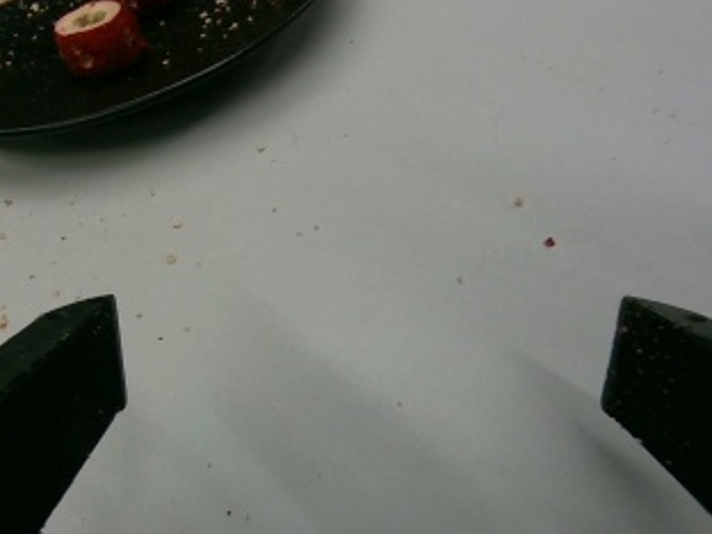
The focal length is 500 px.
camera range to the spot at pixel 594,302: 12.6 cm
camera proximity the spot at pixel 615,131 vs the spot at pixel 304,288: The spot at pixel 304,288
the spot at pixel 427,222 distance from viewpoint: 14.5 cm
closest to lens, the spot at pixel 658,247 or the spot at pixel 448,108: The spot at pixel 658,247
